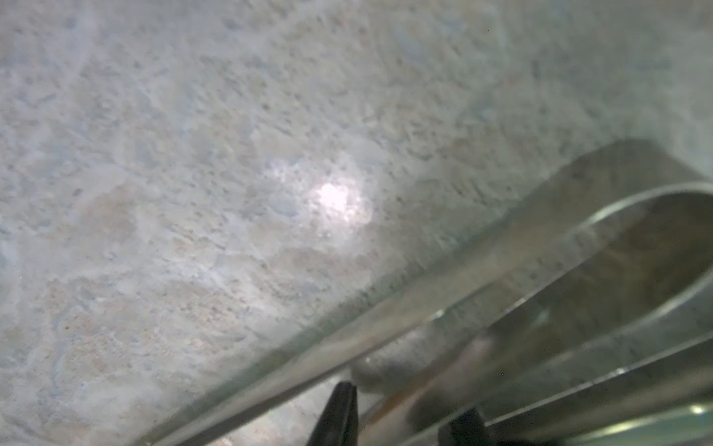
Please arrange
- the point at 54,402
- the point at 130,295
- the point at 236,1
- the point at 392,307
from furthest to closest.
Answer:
1. the point at 54,402
2. the point at 130,295
3. the point at 392,307
4. the point at 236,1

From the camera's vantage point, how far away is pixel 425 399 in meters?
0.088

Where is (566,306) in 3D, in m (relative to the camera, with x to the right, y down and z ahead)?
(0.045, 0.017, 0.067)

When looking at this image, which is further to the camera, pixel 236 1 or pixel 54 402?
pixel 54 402

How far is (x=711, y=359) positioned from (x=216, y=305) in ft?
0.406

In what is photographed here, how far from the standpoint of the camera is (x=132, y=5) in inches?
2.69

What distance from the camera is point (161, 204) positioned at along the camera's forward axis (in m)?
0.091

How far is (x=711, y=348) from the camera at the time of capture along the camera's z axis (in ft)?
0.212

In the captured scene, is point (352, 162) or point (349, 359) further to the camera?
point (349, 359)

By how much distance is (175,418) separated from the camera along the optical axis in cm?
14.3

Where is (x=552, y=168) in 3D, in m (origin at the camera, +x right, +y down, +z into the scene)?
(0.038, -0.010, 0.059)

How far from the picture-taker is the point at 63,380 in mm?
150

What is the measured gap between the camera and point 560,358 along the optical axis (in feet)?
0.224

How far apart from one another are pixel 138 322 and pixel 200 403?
37 millimetres

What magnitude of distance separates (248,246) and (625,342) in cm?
9.2

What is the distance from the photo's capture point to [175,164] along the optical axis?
0.084 m

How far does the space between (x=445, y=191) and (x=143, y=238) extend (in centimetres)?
8.2

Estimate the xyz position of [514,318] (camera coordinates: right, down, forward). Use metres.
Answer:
(0.037, 0.020, 0.073)

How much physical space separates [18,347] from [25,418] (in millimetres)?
55

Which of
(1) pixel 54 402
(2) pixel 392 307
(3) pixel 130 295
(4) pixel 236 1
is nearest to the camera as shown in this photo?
(4) pixel 236 1

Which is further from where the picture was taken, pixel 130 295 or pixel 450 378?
pixel 130 295

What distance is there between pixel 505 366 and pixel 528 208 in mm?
36

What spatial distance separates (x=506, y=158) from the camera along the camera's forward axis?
61 millimetres
